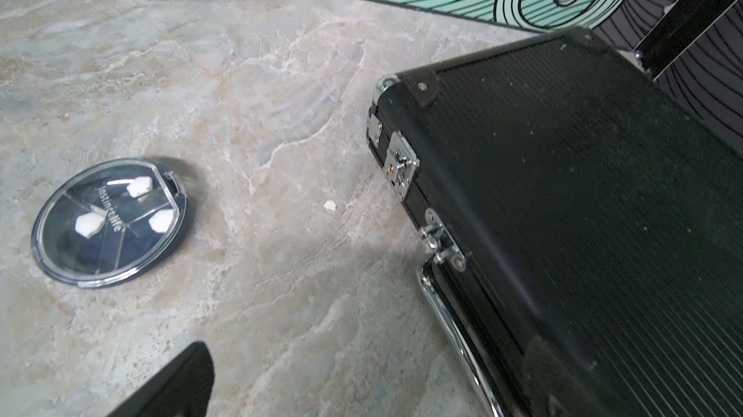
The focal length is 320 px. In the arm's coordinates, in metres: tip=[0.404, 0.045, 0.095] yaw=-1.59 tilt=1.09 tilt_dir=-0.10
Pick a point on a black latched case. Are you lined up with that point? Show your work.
Black latched case: at (618, 277)
Where the gripper would land if lowered vertically: (333, 386)
Offset right in the image ≈ 0.131 m
Offset up in the image ≈ 0.042 m
Image right, in the arm's axes = (cos(yaw), sin(yaw)) = (cos(-1.59), sin(-1.59)) = (-0.019, -1.000)
Image up, in the arm's axes = (-sin(yaw), cos(yaw)) = (1.000, -0.019)
Move = offset right · image right + offset up · image up = 0.131 · (-0.019, -1.000) + 0.042 · (1.000, -0.019) = (0.040, -0.132) m
Target = tip + move = (0.404, 0.045) + (0.040, -0.132) = (0.444, -0.087) m
Distance to move = √(0.040² + (-0.132)²) = 0.138 m
Lined up (within 0.02 m)? 0.138 ≥ 0.02, so no
